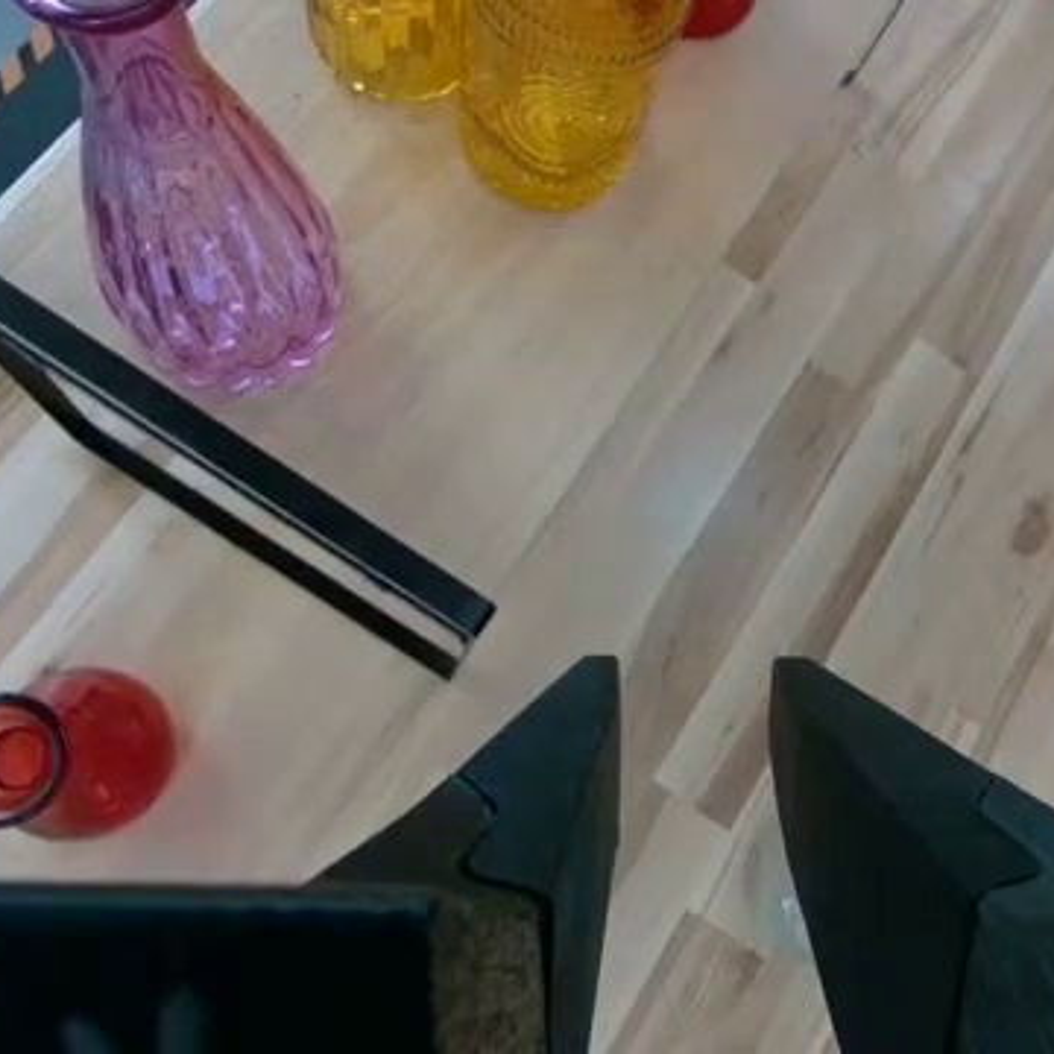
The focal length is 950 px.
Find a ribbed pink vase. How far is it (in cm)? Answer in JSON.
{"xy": [209, 218], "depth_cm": 23.4}
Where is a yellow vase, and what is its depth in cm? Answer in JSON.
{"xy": [566, 57], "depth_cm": 25.7}
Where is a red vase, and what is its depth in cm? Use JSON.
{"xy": [51, 756], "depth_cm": 31.1}
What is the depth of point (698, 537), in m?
0.473
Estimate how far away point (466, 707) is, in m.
0.435
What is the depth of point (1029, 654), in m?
0.494
